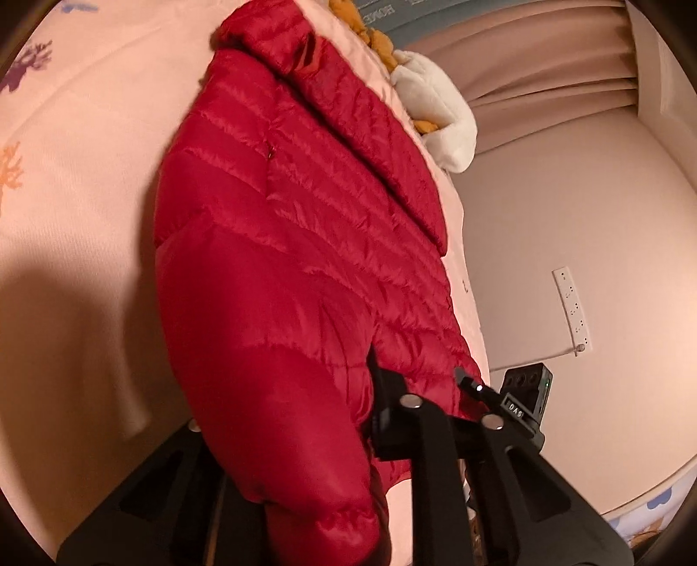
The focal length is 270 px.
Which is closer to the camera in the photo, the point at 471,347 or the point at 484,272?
the point at 471,347

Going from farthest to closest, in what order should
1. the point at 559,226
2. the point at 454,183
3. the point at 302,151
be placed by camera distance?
the point at 454,183 > the point at 559,226 > the point at 302,151

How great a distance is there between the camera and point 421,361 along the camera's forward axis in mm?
164

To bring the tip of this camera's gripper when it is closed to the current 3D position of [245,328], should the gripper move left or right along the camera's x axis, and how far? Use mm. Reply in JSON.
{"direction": "left", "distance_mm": 22}

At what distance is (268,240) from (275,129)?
10.1 cm

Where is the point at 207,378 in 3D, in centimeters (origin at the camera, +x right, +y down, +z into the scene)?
(-3.3, 2.3, 5.5)

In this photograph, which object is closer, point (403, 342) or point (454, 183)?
point (403, 342)

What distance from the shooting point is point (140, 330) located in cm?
7.1

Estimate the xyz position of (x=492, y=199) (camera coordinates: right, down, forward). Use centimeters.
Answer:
(83.5, -48.0, 131.8)

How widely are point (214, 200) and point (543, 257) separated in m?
1.393

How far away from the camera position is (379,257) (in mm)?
198

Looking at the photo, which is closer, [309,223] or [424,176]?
[309,223]

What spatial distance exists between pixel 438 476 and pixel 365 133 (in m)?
0.276

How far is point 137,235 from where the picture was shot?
77 mm

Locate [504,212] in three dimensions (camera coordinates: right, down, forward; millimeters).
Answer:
(866, -384, 1244)

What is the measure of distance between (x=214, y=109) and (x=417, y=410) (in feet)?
0.506

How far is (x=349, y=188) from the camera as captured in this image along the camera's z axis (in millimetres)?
207

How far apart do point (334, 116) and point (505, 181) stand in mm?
1512

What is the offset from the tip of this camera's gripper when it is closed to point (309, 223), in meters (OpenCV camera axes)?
(-0.019, -0.067, 0.010)

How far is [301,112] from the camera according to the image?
7.01 inches

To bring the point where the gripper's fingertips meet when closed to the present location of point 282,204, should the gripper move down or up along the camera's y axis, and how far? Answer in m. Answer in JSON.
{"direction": "up", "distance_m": 0.074}

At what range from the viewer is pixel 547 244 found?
3.432ft

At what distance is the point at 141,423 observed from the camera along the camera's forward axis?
5.9cm

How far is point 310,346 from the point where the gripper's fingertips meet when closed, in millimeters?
64

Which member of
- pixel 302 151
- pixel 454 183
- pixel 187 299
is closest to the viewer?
pixel 187 299

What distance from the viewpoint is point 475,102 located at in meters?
1.116

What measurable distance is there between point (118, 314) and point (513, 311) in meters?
1.311
